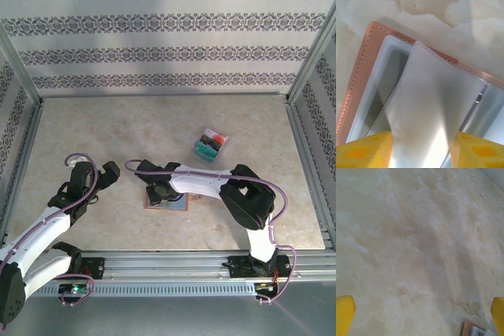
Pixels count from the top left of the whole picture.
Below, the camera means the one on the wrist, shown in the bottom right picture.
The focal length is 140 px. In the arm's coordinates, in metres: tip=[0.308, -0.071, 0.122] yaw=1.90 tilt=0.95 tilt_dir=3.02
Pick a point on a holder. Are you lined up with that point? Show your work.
Holder: pixel (470, 329)
Going straight down, the gripper lands at: (379, 304)
Gap right in the image ≈ 0.160 m
Gap up in the image ≈ -0.040 m
Image right, in the arm's axes = (cos(yaw), sin(yaw)) = (cos(1.90), sin(1.90)) = (-0.323, 0.946)
Image up, in the arm's axes = (-sin(yaw), cos(yaw)) = (-0.946, -0.323)
Move = gap right · image right + gap up · image up = 0.160 · (-0.323, 0.946) + (-0.040) · (-0.946, -0.323) = (-0.014, 0.164) m
Target = tip + move = (0.308, -0.071) + (-0.014, 0.164) = (0.294, 0.093) m
Length of the move = √((-0.014)² + 0.164²) = 0.165 m
Lined up (within 0.02 m)? 0.165 ≥ 0.02, so no
